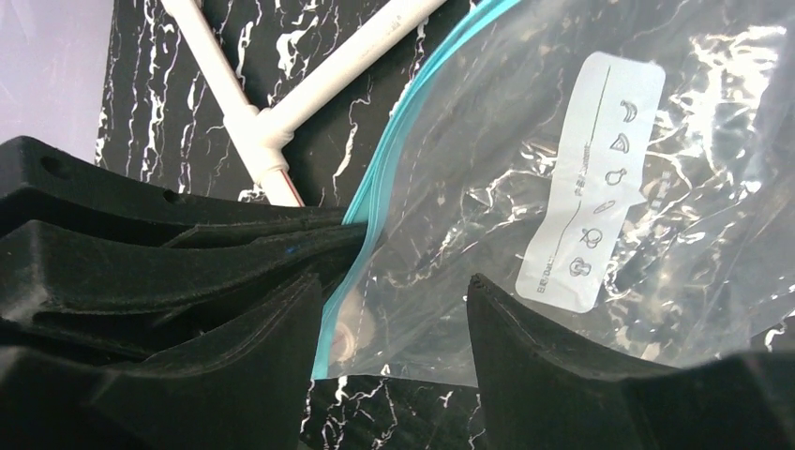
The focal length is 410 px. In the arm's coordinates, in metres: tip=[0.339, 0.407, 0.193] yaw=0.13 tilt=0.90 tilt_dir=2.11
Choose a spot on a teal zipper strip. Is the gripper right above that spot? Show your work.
Teal zipper strip: pixel (368, 208)
Going straight down, the gripper lands at: (496, 238)
Gap right in the picture ~ -0.014 m
Gap up in the picture ~ 0.026 m
Picture right, in the arm's axes = (cos(yaw), sin(yaw)) = (cos(0.13), sin(0.13)) = (0.992, 0.130)
Picture up, in the arm's axes = (-sin(yaw), cos(yaw)) = (-0.130, 0.992)
Move = gap right * picture right + gap up * picture up = -0.014 * (0.992, 0.130) + 0.026 * (-0.130, 0.992) = (-0.017, 0.024) m
Goal = tip + move = (0.339, 0.407) + (-0.017, 0.024) = (0.322, 0.431) m
Length of the move = sqrt((-0.017)**2 + 0.024**2) = 0.029 m
Lined up (within 0.02 m)? 0.029 >= 0.02, so no
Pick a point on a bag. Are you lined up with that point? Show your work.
Bag: pixel (650, 192)
Going straight down, the gripper lands at: (496, 238)
Gap right in the picture ~ 0.098 m
Gap up in the picture ~ 0.033 m
Picture right, in the arm's axes = (cos(yaw), sin(yaw)) = (cos(0.13), sin(0.13)) = (0.992, 0.130)
Picture up, in the arm's axes = (-sin(yaw), cos(yaw)) = (-0.130, 0.992)
Move = gap right * picture right + gap up * picture up = 0.098 * (0.992, 0.130) + 0.033 * (-0.130, 0.992) = (0.093, 0.045) m
Goal = tip + move = (0.339, 0.407) + (0.093, 0.045) = (0.432, 0.452) m
Length of the move = sqrt(0.093**2 + 0.045**2) = 0.103 m
Lined up (within 0.02 m)? 0.103 >= 0.02, so no
